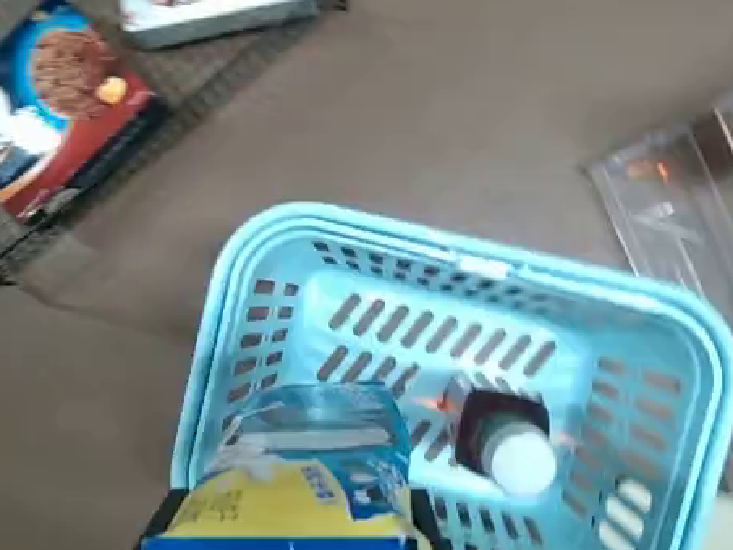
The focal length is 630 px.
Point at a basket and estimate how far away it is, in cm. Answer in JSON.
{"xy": [324, 291], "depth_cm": 55.6}
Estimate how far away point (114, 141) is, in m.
0.517
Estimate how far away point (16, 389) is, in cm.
59.2
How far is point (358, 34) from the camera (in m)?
0.549
